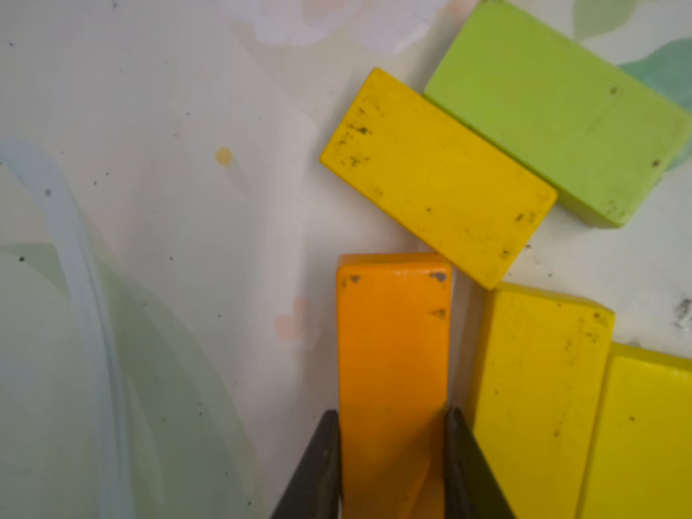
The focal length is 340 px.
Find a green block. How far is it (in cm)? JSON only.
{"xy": [569, 115], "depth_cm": 9.0}
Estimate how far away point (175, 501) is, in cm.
13.2
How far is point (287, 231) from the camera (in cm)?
11.9
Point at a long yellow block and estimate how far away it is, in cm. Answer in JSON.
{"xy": [545, 334], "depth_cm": 9.2}
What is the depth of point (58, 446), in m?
0.141
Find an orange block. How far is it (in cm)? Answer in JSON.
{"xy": [394, 290], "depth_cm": 8.7}
